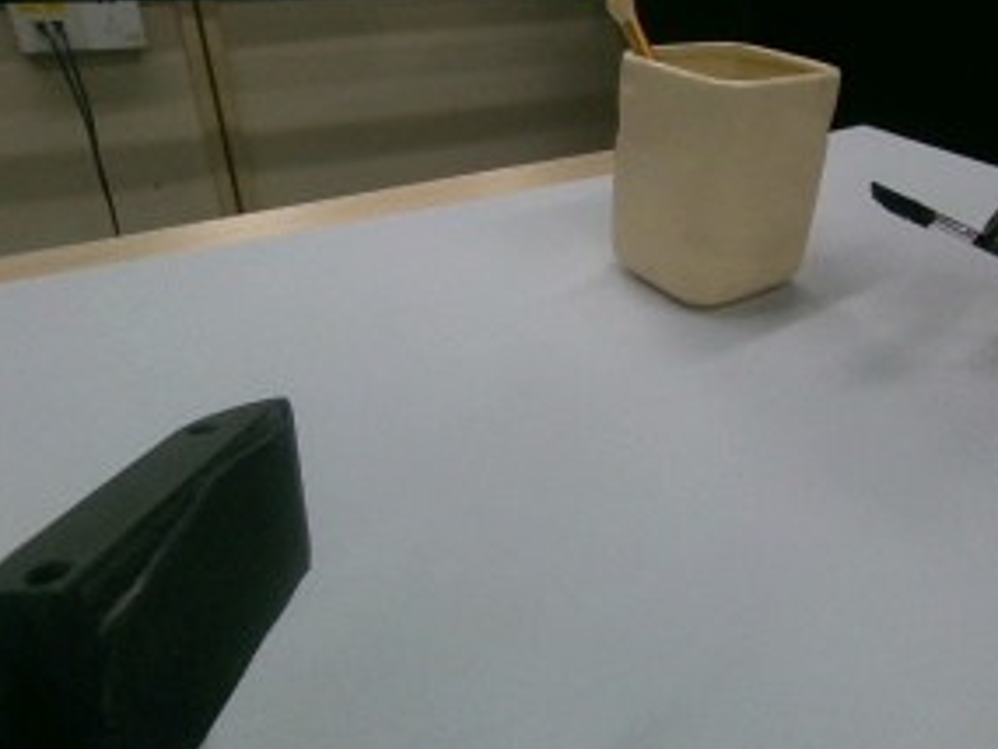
Need the closer of the wall socket plate located at (x=99, y=26) and the cream square cup located at (x=730, y=103) to the camera.
(a) the cream square cup (b) the wall socket plate
(a)
What does the cream square cup located at (x=730, y=103) measure across?
(a) 5.5 centimetres (b) 3.1 centimetres (c) 9.7 centimetres (d) 1.7 centimetres
(c)
How far is the cream square cup located at (x=730, y=103) from the wall socket plate located at (x=99, y=26)?
(a) 58.6 centimetres (b) 127.8 centimetres
(b)
